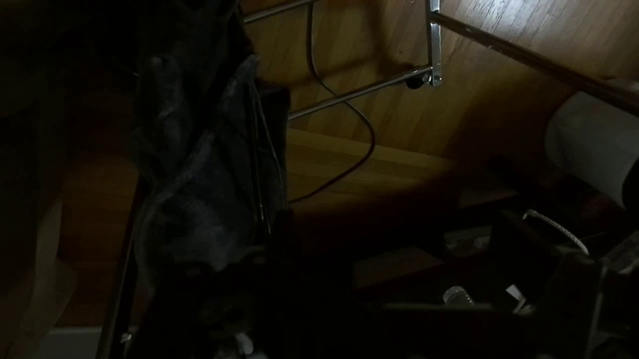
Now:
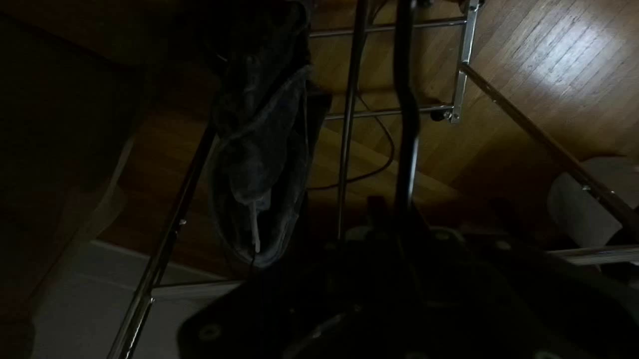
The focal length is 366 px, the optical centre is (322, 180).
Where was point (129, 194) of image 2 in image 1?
[77, 265]
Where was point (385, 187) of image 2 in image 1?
[373, 177]
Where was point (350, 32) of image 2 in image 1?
[292, 5]
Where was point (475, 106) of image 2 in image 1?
[452, 62]
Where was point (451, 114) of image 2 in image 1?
[431, 77]
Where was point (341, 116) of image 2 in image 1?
[306, 111]
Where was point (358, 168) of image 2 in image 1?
[339, 164]
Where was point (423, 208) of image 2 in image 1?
[417, 188]
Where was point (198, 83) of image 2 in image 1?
[122, 114]
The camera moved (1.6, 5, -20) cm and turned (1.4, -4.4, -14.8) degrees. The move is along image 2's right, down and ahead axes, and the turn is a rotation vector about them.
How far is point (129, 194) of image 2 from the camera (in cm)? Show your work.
In image 1: (77, 265)
Lens distortion: small
With the camera's turn undone = (77, 265) rotated by (-1.4, 4.4, 14.8) degrees = (101, 211)
Shift in x = 101 − 129 = -28 px
Pixels from centre = 101 − 322 = -221 px
Depth = (focal length × move right − pixels from centre × move ahead) / shift = (366 × 1.6 − (-221) × (-20)) / (-28) = (585.6 − 4420) / (-28) = -3834.4 / (-28) = 136.9 cm
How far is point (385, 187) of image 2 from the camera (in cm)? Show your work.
In image 1: (373, 177)
Lens distortion: small
With the camera's turn undone = (373, 177) rotated by (-1.4, 4.4, 14.8) degrees = (400, 203)
Shift in y = 203 − 187 = 16 px
Pixels from centre = 203 − 180 = 23 px
Depth = (focal length × move down − pixels from centre × move ahead) / shift = (366 × 5 − 23 × (-20)) / 16 = (1830 − (-460)) / 16 = 2290 / 16 = 143.1 cm
